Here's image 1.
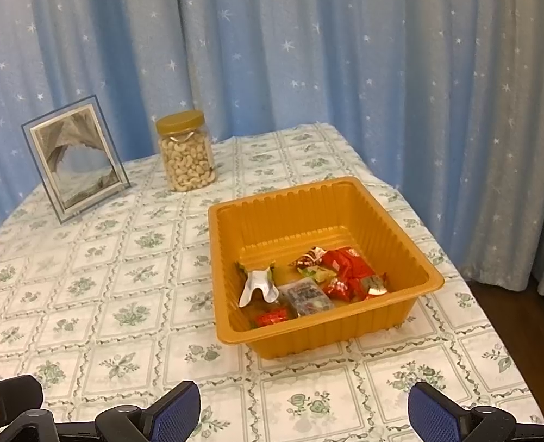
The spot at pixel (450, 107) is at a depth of 996 mm.
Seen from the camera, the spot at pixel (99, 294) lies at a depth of 526 mm.
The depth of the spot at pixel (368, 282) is 409 mm.
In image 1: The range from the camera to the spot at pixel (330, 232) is 568 mm.
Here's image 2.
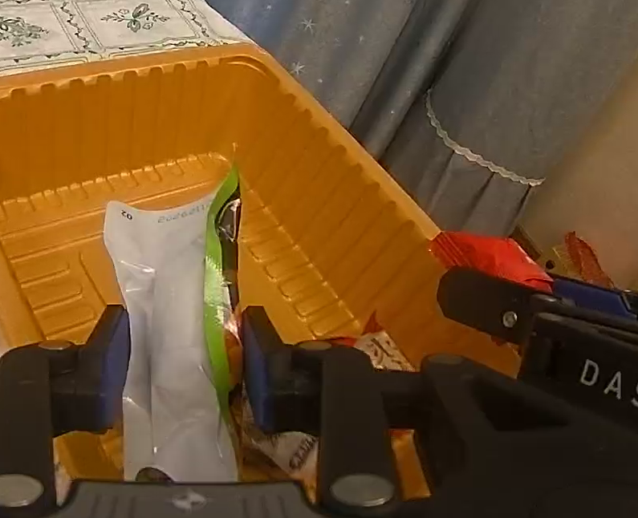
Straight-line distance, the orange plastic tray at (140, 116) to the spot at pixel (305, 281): 130 mm.
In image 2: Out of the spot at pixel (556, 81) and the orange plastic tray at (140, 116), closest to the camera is the orange plastic tray at (140, 116).
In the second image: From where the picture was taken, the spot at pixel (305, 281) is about 336 mm away.
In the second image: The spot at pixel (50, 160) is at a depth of 285 mm.
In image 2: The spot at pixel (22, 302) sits 189 mm from the camera.
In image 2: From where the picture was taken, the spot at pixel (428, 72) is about 1324 mm away.
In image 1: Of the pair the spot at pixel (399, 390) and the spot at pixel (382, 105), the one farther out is the spot at pixel (382, 105).
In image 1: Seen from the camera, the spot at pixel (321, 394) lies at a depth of 336 mm.
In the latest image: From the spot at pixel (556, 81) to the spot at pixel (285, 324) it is 1040 mm.
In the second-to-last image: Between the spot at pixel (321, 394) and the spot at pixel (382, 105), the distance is 936 mm.
